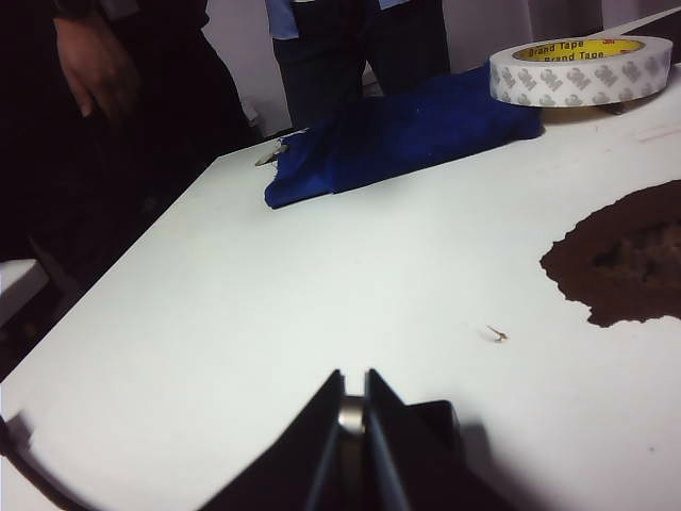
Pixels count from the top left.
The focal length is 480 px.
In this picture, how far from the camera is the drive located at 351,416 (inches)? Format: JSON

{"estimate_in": 3.1}

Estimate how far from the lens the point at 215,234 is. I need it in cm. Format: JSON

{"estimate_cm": 36.7}

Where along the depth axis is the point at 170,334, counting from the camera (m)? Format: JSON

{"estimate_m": 0.262}

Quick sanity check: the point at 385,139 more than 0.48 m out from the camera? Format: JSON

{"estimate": false}

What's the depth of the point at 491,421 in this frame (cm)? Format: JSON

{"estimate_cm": 15.2}

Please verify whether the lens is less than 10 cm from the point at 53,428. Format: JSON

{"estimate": false}

